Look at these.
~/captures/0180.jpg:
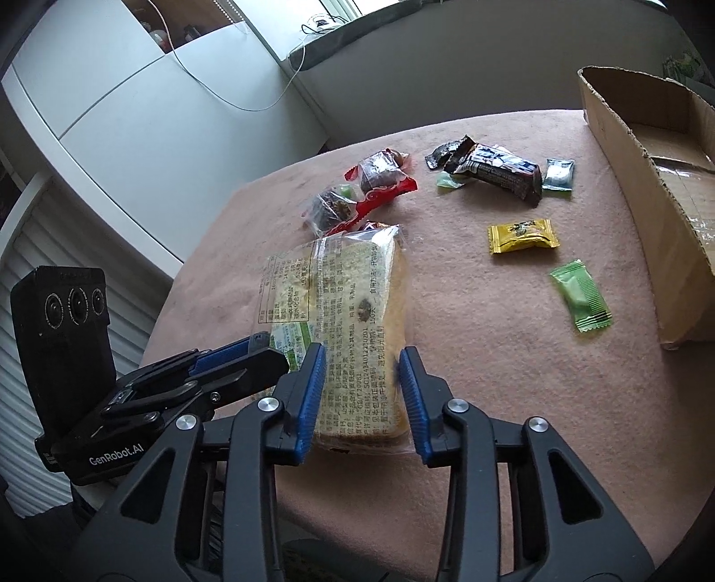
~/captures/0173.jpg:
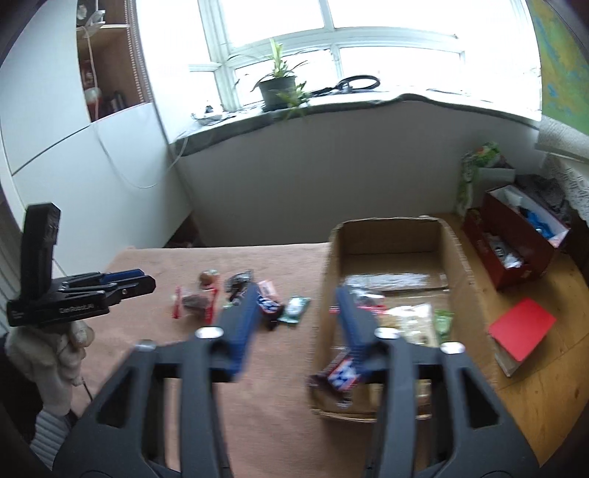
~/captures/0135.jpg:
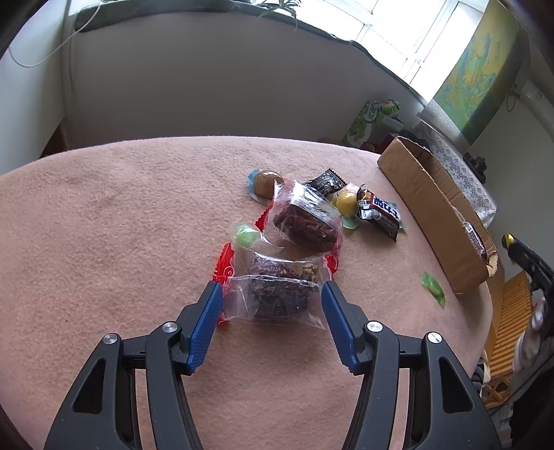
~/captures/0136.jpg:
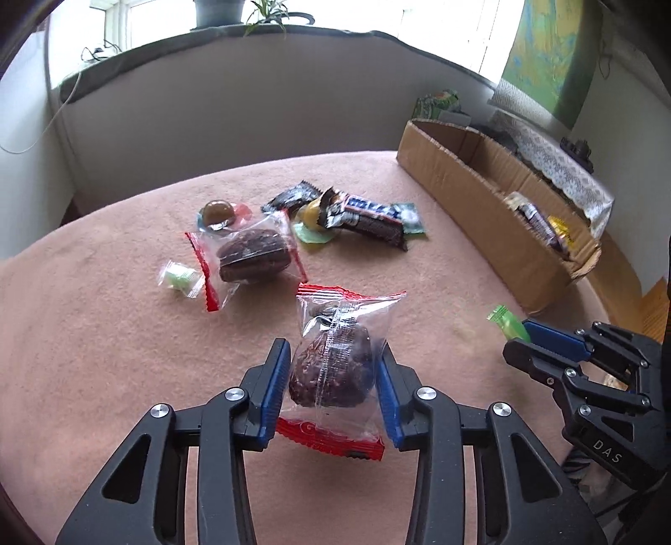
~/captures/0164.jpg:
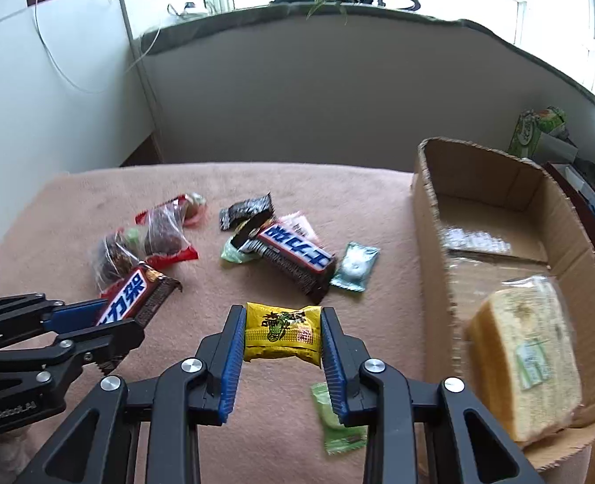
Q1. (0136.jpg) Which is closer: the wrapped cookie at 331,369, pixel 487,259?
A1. The wrapped cookie at 331,369.

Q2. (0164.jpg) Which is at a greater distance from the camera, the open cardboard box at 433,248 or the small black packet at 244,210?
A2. The small black packet.

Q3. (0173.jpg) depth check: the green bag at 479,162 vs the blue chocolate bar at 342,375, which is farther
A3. The green bag.

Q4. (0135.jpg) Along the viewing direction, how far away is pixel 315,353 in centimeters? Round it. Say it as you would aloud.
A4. Twelve centimetres.

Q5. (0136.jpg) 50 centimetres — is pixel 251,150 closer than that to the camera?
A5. Nope.

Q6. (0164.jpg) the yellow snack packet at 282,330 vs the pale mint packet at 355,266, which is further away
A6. The pale mint packet.

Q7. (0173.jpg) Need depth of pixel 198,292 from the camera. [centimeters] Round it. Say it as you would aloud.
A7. Thirty-six centimetres.

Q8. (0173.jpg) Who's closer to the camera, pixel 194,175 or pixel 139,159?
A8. Pixel 139,159.

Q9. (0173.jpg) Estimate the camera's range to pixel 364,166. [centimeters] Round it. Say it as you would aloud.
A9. Seventy-two centimetres.

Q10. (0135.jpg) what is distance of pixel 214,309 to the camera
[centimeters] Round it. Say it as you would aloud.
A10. Nine centimetres.

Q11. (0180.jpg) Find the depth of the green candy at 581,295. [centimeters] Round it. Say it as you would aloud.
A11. Eleven centimetres.

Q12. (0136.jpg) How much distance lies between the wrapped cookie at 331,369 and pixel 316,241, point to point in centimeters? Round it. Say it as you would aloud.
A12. Thirteen centimetres.

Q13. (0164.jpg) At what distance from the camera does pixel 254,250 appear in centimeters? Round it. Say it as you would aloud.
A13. Twenty centimetres.

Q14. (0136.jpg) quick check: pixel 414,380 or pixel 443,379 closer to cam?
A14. Pixel 414,380.

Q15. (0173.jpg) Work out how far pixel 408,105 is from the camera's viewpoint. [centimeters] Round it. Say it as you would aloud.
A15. Fifty-seven centimetres.

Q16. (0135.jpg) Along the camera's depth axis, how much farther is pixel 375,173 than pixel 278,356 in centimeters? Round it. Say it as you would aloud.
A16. Nineteen centimetres.

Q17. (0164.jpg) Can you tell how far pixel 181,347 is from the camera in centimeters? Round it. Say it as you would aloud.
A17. Seventeen centimetres.

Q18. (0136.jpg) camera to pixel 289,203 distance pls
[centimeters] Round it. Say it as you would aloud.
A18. Twenty-two centimetres.

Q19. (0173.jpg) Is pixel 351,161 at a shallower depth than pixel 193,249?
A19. Nope.

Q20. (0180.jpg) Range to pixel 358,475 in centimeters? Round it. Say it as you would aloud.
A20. Twelve centimetres.

